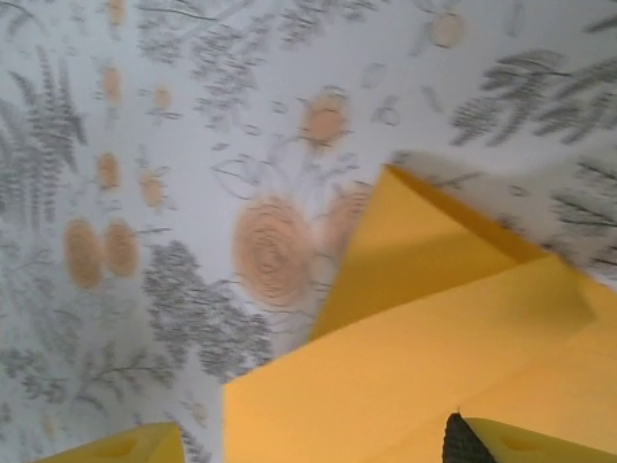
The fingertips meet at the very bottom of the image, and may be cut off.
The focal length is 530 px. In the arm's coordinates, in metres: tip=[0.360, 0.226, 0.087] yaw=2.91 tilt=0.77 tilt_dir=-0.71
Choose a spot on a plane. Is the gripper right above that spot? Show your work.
Plane: pixel (441, 365)
Where the gripper would land: (450, 364)
Gap right in the image ~ -0.003 m
Gap up in the image ~ -0.001 m
Image right, in the arm's axes = (cos(yaw), sin(yaw)) = (cos(2.91), sin(2.91)) = (-0.973, 0.230)
Image up, in the arm's axes = (-sin(yaw), cos(yaw)) = (-0.230, -0.973)
Move = gap right * image right + gap up * image up = -0.003 * (-0.973, 0.230) + (-0.001) * (-0.230, -0.973) = (0.003, 0.000) m
New position = tip + move = (0.360, 0.226) + (0.003, 0.000) = (0.363, 0.226) m
Distance to move = sqrt(0.003**2 + 0.000**2) = 0.003 m
Lined up (within 0.02 m)? 0.003 < 0.02, so yes
